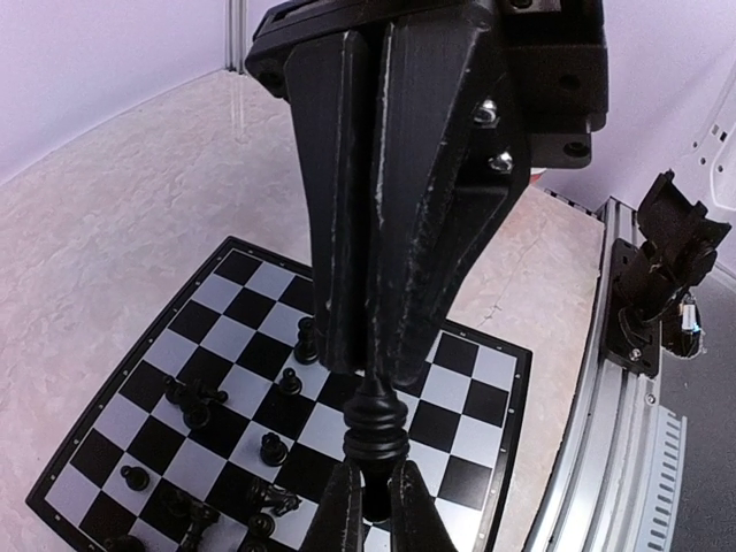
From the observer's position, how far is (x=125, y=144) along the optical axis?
467 millimetres

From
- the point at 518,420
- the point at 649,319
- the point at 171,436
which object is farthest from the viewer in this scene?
the point at 649,319

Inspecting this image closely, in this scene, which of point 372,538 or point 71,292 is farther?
point 71,292

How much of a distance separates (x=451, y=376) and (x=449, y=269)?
0.20 meters

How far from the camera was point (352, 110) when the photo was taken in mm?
83

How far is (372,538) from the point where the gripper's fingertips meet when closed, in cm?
15.1

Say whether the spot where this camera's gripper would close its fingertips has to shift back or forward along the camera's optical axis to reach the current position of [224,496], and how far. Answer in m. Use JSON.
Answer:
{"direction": "forward", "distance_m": 0.115}

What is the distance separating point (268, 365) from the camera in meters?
0.27

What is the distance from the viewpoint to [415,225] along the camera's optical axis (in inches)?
2.92

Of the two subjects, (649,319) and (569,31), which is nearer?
(569,31)

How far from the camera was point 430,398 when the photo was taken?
0.895 ft

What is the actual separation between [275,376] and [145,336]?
0.11 metres

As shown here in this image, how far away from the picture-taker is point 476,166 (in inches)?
4.11

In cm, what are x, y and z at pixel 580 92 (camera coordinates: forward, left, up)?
(9.0, -5.6, 4.9)

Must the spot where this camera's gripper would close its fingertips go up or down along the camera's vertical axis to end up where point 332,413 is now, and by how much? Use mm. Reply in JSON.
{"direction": "down", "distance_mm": 39}

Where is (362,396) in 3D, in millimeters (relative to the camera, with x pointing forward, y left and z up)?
(88, 1, -27)

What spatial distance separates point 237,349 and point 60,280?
207mm

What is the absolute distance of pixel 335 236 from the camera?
0.08 metres

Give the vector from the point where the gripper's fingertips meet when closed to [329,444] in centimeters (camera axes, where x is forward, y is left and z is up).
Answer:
(14.7, 2.6, -5.5)

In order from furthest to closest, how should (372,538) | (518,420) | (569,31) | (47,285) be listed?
(47,285) > (518,420) > (372,538) > (569,31)

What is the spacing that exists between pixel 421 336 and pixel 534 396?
10.17 inches

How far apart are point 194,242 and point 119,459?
0.712 feet

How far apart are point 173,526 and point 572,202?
2.034 ft

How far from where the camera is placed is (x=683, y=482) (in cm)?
24.7

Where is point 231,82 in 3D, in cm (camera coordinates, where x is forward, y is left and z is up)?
(62.5, 23.9, 33.8)

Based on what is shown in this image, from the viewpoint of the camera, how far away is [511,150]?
3.91 inches
